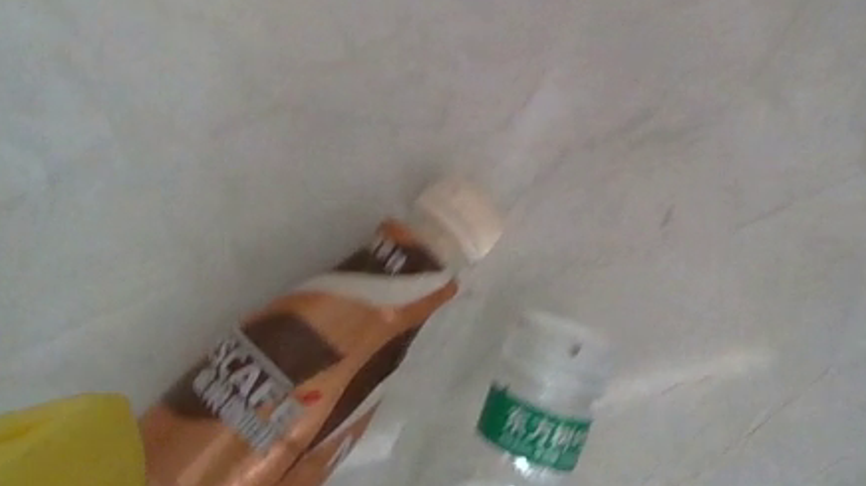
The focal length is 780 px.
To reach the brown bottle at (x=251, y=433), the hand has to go left.
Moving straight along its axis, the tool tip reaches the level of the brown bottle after 11 cm.
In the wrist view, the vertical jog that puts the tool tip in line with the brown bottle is 11 cm down.
